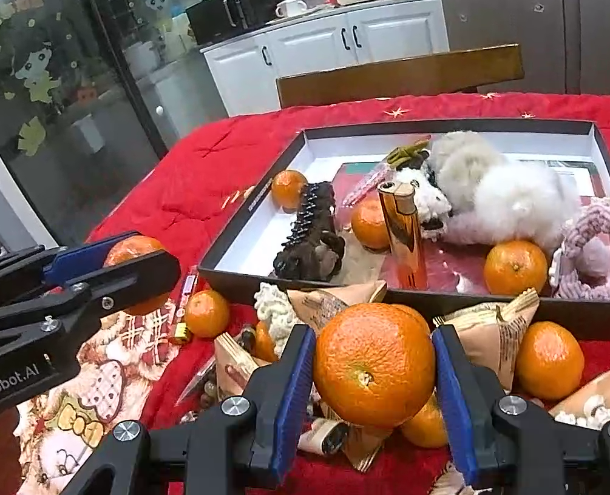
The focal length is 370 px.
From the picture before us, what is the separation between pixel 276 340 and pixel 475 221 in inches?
5.61

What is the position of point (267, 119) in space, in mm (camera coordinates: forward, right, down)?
(588, -65, -208)

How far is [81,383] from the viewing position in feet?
0.962

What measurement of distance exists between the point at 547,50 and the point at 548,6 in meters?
0.151

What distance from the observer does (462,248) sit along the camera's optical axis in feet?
0.821

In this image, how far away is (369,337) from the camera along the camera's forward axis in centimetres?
10.4

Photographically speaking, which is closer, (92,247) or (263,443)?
(263,443)

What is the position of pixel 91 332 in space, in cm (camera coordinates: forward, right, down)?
(12.0, -8.0, 3.1)

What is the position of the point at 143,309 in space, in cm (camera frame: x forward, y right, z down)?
(16.3, -7.7, 2.9)

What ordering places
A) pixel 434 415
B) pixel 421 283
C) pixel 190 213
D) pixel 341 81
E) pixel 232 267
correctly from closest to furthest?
pixel 434 415 → pixel 421 283 → pixel 232 267 → pixel 190 213 → pixel 341 81

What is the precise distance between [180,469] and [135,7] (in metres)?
2.118

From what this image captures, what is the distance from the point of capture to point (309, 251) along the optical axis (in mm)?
247

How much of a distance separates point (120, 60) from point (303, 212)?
1.772 metres

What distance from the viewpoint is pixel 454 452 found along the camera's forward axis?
73 mm

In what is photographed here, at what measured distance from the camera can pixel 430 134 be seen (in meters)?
0.342

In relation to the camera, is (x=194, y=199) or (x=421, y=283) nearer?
(x=421, y=283)

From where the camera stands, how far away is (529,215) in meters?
0.183

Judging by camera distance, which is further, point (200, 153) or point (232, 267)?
point (200, 153)

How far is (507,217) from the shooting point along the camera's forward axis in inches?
7.54

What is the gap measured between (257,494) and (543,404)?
0.540 feet

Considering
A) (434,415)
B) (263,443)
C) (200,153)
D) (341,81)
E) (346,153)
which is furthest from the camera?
(341,81)

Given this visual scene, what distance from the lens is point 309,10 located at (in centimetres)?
157.9

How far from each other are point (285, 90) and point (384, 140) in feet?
1.370
